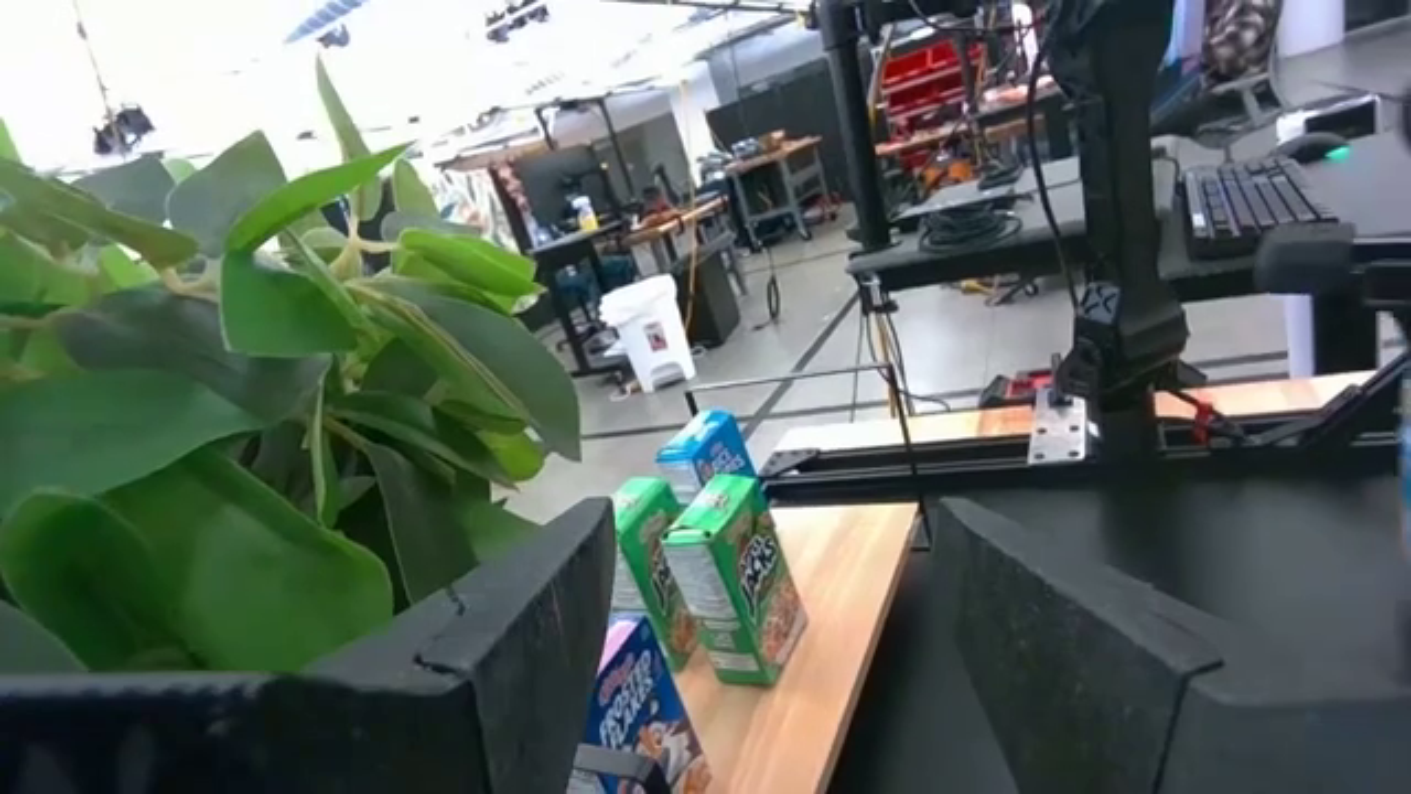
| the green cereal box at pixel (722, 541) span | 136 millimetres |
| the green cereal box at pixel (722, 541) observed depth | 449 millimetres |
